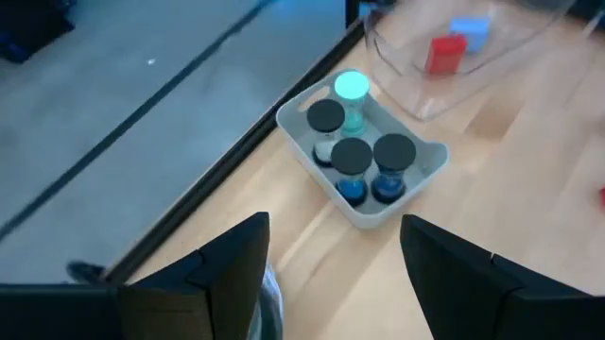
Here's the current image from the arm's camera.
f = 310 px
the dark round cap located at (352, 151) depth from viewpoint - 13.5 in
L/R offset to the dark round cap located at (352, 151) - 1.6 in to the right
